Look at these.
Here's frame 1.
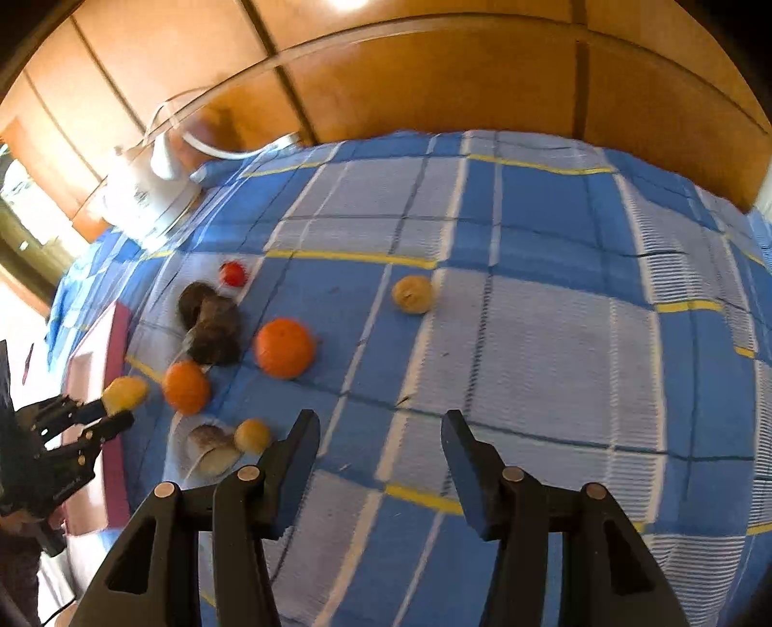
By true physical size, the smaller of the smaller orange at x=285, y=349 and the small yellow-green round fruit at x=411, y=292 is the small yellow-green round fruit.
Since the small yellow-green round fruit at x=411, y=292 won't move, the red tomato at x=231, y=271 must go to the right in the image to meet it.
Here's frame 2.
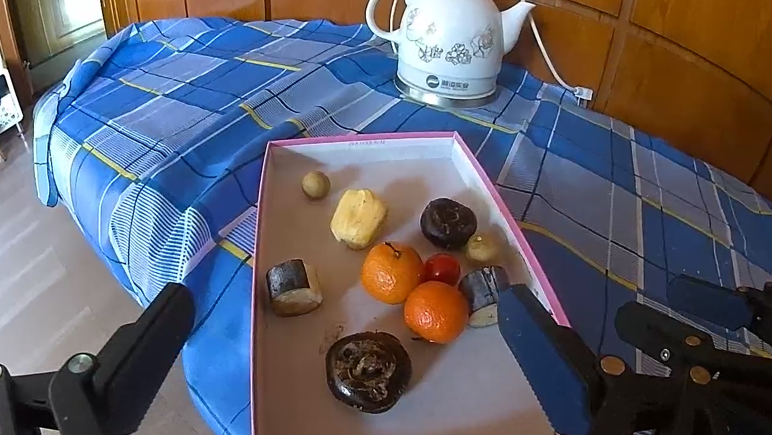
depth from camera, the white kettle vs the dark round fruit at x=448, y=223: farther
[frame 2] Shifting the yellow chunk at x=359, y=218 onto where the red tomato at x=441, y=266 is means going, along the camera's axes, 54 mm to the right, 29 mm down and 33 mm back.
